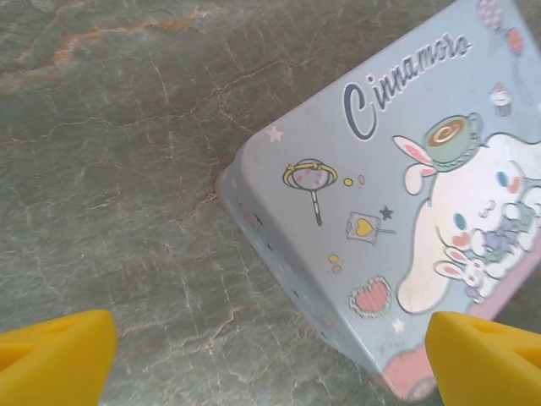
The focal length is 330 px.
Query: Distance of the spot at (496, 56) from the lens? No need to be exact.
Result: 164 mm.
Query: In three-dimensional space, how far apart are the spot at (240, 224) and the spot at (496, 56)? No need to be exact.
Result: 156 mm.
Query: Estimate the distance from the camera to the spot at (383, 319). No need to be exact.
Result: 132 mm.
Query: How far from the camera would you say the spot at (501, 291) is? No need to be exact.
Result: 153 mm.
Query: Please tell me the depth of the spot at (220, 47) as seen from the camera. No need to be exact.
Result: 199 mm.
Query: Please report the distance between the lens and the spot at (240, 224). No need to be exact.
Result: 186 mm.
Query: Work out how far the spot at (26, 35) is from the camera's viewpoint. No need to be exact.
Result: 168 mm.
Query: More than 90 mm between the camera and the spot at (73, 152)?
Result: Yes.
